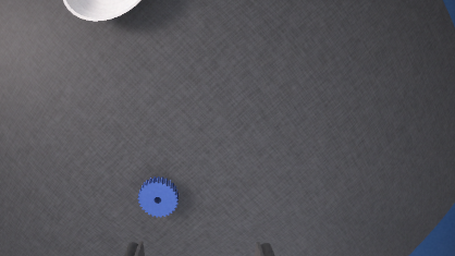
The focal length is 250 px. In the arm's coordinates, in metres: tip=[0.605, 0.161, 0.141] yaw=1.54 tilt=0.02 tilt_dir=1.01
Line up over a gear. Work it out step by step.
Gear: pixel (161, 191)
Where the gripper would land: (197, 161)
Error right in the image ≈ -0.038 m
Error up in the image ≈ -0.027 m
Image right, in the arm's axes = (cos(yaw), sin(yaw)) = (cos(1.54), sin(1.54)) = (0.031, 1.000)
Image up, in the arm's axes = (-sin(yaw), cos(yaw)) = (-1.000, 0.031)
Move = error right × image right + error up × image up = -0.038 × (0.031, 1.000) + (-0.027) × (-1.000, 0.031) = (0.026, -0.039) m
Goal = tip + move = (0.605, 0.161) + (0.026, -0.039) = (0.631, 0.122) m
Distance to move = √(0.026² + (-0.039)²) = 0.047 m
Lined up to begin with (within 0.02 m)? 0.047 ≥ 0.02, so no
